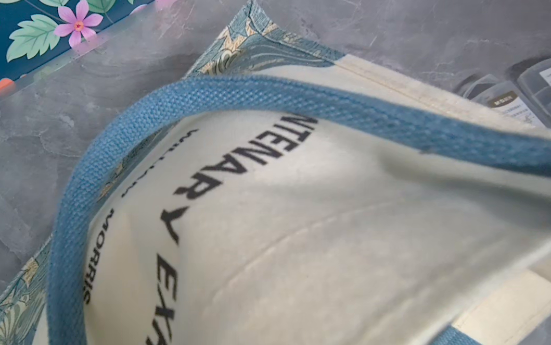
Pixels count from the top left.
Does the gap between the lens and the point at (297, 32) exceed 30 centimetres? Write 1 for yes and 0 for no.
1

What's the distance between the point at (350, 42) and the point at (407, 41) (centimeters)? Round it. Use a full sentence.
Measured in 3D, the distance from the point at (350, 42) to the point at (407, 41) is 5 centimetres.

Please report the distance between the lens and the point at (457, 15). Give it in centimeters. Round it. Use a full sentence.
The point at (457, 15) has a depth from the camera of 43 centimetres.

Depth reading at the point at (350, 42) (centimeters)? Round it. Tell me briefly.
The scene depth at the point at (350, 42) is 42 centimetres.

Say the depth of the point at (407, 41). Give it in centimeters. Round it. Use a full sentence.
From the lens, the point at (407, 41) is about 42 centimetres away.

What's the distance to the point at (55, 55) from the camera position (centimeters)? Round it. Use a full sentence.
The distance from the camera to the point at (55, 55) is 42 centimetres.

depth from camera for the point at (41, 82)
Give it in centimeters. Round it. Use a full sentence.
The distance between the camera and the point at (41, 82) comes out to 40 centimetres.

Does the point at (182, 53) sit beyond the 19 centimetres mark from the camera? Write 1 for yes and 0 for no.
1

